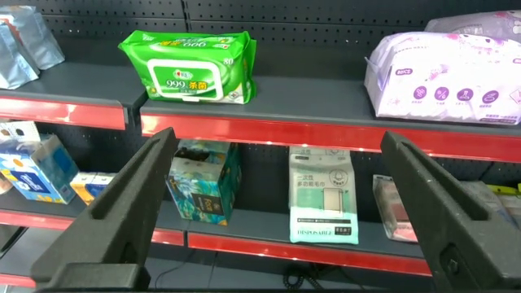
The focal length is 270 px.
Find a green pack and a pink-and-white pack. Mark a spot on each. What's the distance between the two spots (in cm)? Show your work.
Green pack: at (187, 69), depth ≈ 40.1 cm
Pink-and-white pack: at (444, 81), depth ≈ 37.1 cm
Gap in the image plane ≈ 36.6 cm
Depth gap = 40.1 - 37.1 = 3.0 cm
Distance = √(gap in the image plane² + depth gap²) = √(36.6² + 3.0²) = 36.7 cm
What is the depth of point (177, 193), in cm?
64.4
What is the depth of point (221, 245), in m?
0.70
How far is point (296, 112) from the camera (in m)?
0.43
